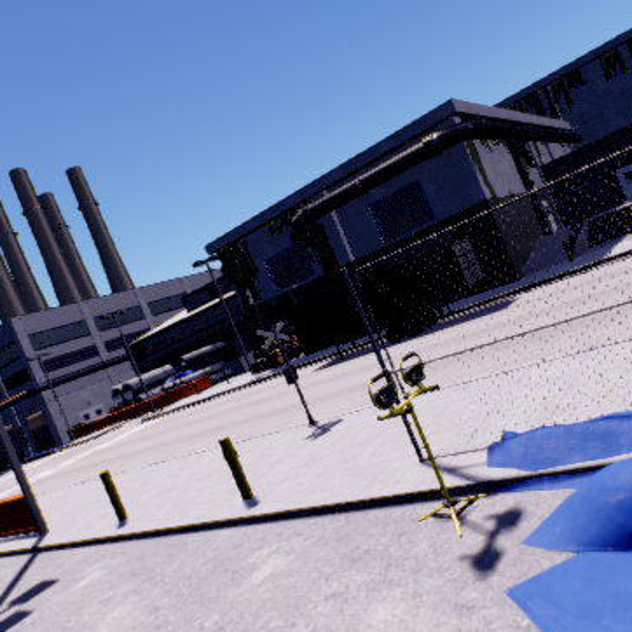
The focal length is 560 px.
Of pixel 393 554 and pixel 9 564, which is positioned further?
pixel 9 564

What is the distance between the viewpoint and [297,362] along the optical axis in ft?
128

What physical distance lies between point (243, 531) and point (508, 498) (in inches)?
183

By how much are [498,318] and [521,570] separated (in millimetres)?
17490

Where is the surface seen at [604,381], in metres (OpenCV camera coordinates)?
(4.45, 1.00, 8.25)

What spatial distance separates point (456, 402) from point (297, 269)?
99.4ft

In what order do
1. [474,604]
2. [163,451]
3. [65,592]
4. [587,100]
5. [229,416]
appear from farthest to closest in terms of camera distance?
[587,100], [229,416], [163,451], [65,592], [474,604]

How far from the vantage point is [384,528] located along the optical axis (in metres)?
6.98

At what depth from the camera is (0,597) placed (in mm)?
11627

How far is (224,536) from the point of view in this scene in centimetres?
936

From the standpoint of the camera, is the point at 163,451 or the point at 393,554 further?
the point at 163,451

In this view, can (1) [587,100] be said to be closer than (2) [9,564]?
No

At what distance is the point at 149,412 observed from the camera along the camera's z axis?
56.4 metres

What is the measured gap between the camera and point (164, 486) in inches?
590

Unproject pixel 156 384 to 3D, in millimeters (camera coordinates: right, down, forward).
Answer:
(-16681, 7247, 60990)

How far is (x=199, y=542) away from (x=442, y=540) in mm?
5080

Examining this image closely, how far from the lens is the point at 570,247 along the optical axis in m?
30.0

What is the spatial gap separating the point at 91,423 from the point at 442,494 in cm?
6073

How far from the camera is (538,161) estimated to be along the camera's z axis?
41.8m

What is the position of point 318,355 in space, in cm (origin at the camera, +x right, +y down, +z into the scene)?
(29, 258, 3732)

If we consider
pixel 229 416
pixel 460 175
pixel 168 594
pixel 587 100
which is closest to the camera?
pixel 168 594

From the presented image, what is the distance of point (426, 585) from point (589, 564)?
1.56 metres

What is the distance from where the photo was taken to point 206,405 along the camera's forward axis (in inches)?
1490
